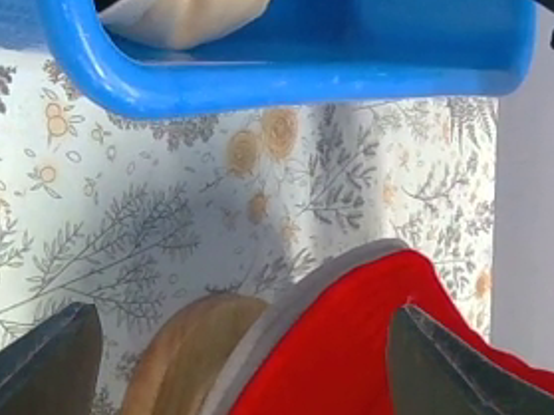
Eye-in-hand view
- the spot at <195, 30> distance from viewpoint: 40.7 centimetres
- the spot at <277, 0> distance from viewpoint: 50.3 centimetres
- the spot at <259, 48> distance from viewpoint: 47.5 centimetres
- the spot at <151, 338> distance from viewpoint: 43.7 centimetres
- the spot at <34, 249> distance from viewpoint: 36.9 centimetres
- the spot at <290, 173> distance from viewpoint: 53.2 centimetres
